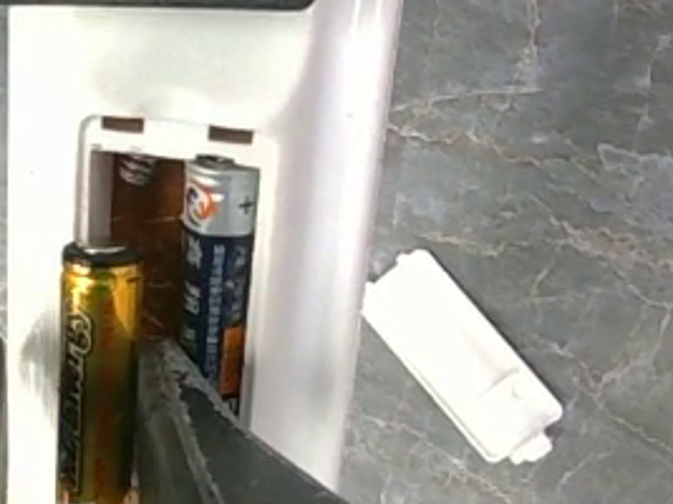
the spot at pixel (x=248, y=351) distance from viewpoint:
14.3 cm
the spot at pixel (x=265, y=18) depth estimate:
12.9 cm
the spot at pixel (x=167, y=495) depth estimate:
10.5 cm
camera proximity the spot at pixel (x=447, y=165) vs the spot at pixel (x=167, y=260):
the spot at pixel (x=167, y=260)
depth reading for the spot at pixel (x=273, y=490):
9.4 cm
